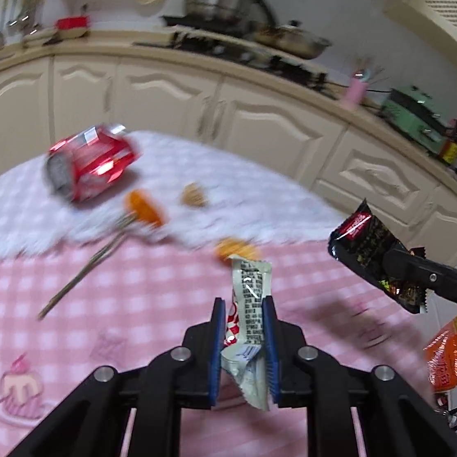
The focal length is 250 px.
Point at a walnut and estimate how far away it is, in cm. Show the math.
Pixel: (194, 195)
Opposite edges: (187, 184), (197, 207)
Apparent size = √((197 - 187)² + (207 - 184)²) = 25 px
True size ≈ 2.6 cm
Distance = focal length · true size / apparent size = 250 · 2.6 / 25 = 26.0 cm
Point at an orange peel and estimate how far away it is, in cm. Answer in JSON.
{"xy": [145, 210], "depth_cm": 19.8}
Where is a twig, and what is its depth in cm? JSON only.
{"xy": [79, 277], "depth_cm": 16.8}
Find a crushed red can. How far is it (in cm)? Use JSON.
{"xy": [90, 167], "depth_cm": 21.1}
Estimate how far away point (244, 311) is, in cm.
11.6
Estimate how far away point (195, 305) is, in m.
0.188
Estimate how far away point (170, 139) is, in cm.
34.9
